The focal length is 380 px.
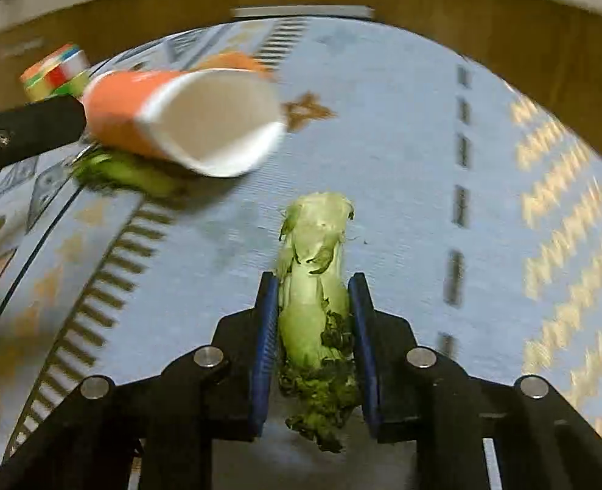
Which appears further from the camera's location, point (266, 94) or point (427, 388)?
point (266, 94)

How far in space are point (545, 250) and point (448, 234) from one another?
51 mm

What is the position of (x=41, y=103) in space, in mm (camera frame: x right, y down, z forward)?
(-95, -47, 104)

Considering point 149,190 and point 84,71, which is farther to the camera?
point 84,71

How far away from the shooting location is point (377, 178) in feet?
0.628

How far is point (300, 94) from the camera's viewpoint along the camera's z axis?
0.809ft

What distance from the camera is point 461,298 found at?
0.147 m

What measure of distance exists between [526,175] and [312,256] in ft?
0.461

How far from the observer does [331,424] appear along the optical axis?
0.099 metres

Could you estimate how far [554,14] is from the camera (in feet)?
0.838

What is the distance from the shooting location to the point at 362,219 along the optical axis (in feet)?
0.586

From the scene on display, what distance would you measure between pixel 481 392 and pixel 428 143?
6.42 inches

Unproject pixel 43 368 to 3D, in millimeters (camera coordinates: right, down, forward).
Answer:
(-130, 67, 151)

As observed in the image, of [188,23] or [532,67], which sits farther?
[188,23]

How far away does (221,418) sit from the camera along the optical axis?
7.0 centimetres

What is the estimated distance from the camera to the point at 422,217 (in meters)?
0.174

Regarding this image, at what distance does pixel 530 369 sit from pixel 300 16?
35.9 centimetres

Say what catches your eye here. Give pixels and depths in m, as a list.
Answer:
- pale green leafy vegetable stalk (317, 264): 0.120 m
- leaf (122, 169): 0.205 m
- cup (189, 117): 0.160 m
